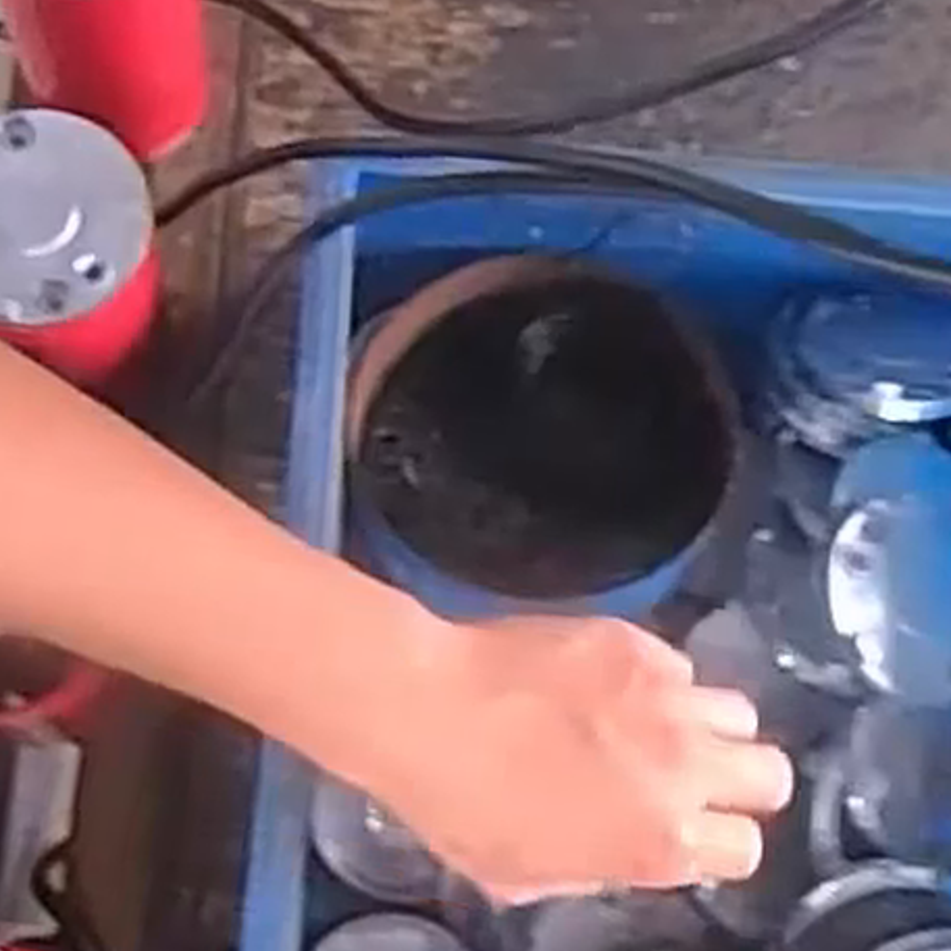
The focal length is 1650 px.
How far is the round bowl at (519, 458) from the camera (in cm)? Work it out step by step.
Edges: (345, 435), (739, 435)
Physical size ≈ 15.8 cm
Apparent size = 739 − 345 = 394 px
Depth = focal length × physical size / apparent size = 1650 × 15.8 / 394 = 66.2 cm
